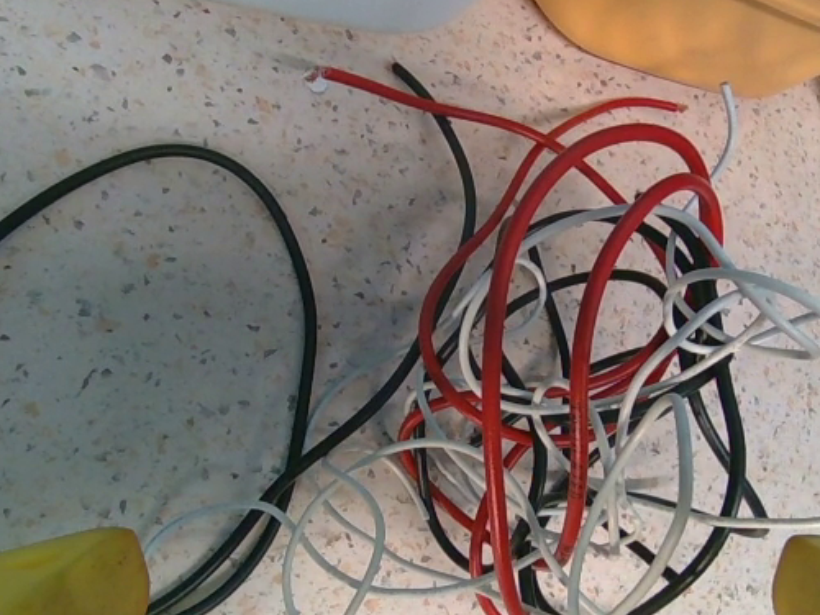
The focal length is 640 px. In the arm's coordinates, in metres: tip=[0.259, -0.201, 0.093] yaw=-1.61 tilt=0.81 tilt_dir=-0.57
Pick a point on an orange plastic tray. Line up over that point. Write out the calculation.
Orange plastic tray: pixel (745, 9)
Going straight down, the gripper lands at: (311, 523)
Gap right in the image ≈ 0.108 m
Gap up in the image ≈ 0.147 m
Image right, in the arm's axes = (cos(yaw), sin(yaw)) = (cos(-1.61), sin(-1.61)) = (-0.039, -0.999)
Image up, in the arm's axes = (-sin(yaw), cos(yaw)) = (0.999, -0.039)
Move = gap right * image right + gap up * image up = 0.108 * (-0.039, -0.999) + 0.147 * (0.999, -0.039) = (0.143, -0.114) m
New position = tip + move = (0.259, -0.201) + (0.143, -0.114) = (0.402, -0.315) m
Length of the move = sqrt(0.143^2 + (-0.114)^2) = 0.183 m
Lined up before moving (within 0.02 m)? 0.183 >= 0.02, so no
